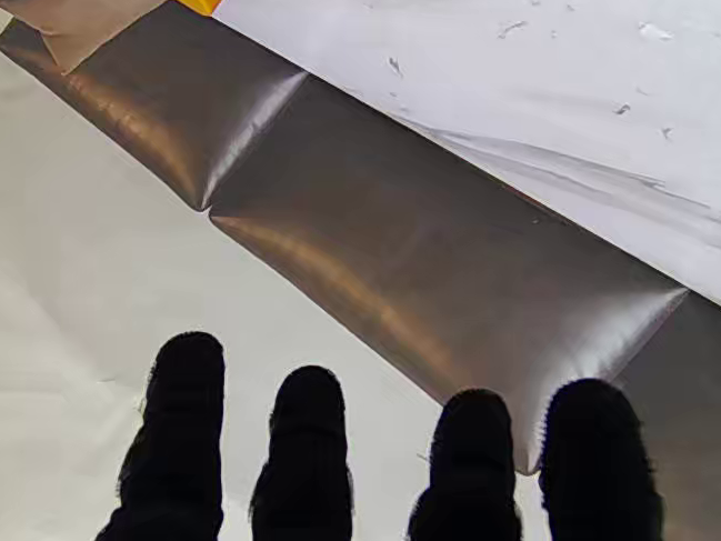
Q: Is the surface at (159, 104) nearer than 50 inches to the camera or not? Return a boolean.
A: True
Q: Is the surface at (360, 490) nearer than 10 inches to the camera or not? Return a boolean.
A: False
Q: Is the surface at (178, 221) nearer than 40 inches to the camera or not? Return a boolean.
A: True
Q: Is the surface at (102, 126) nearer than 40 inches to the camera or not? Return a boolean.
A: True
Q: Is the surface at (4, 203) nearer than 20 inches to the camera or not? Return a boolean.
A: False
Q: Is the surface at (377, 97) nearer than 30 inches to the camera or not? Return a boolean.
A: True
